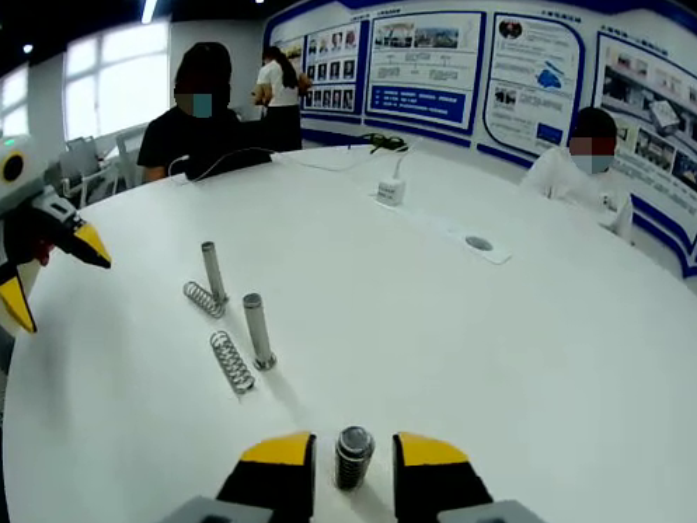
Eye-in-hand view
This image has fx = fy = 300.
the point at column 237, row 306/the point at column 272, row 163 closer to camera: The point at column 237, row 306
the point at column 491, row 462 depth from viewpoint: 13.2 cm
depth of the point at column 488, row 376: 19.2 cm
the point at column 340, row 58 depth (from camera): 272.1 cm
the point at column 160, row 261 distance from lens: 30.3 cm
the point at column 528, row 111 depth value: 156.2 cm
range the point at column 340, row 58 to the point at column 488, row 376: 346.8 cm
